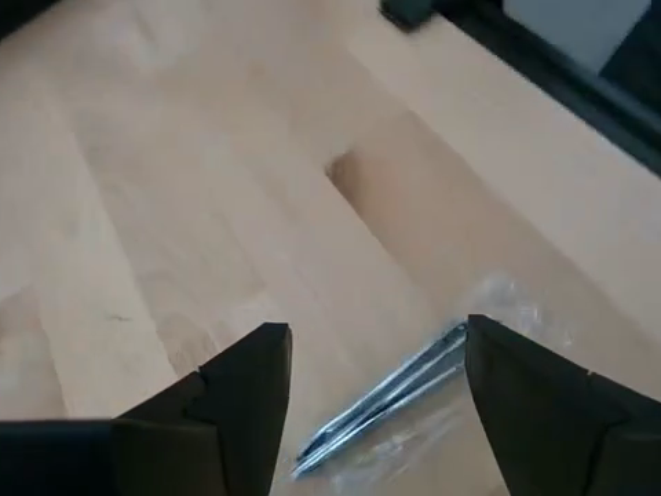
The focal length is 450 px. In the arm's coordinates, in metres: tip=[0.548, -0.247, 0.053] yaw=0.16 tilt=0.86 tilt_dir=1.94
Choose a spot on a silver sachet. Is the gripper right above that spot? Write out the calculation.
Silver sachet: pixel (404, 397)
Where the gripper would land: (400, 373)
Gap right in the picture ≈ 0.001 m
Gap up in the picture ≈ -0.008 m
Picture right, in the arm's axes = (cos(yaw), sin(yaw)) = (cos(0.16), sin(0.16)) = (0.987, 0.159)
Picture up, in the arm's axes = (-sin(yaw), cos(yaw)) = (-0.159, 0.987)
Move = gap right × picture right + gap up × picture up = 0.001 × (0.987, 0.159) + (-0.008) × (-0.159, 0.987) = (0.002, -0.008) m
Goal = tip + move = (0.548, -0.247) + (0.002, -0.008) = (0.550, -0.255) m
Length of the move = √(0.002² + (-0.008)²) = 0.008 m
Lined up (within 0.02 m)? 0.008 < 0.02, so yes
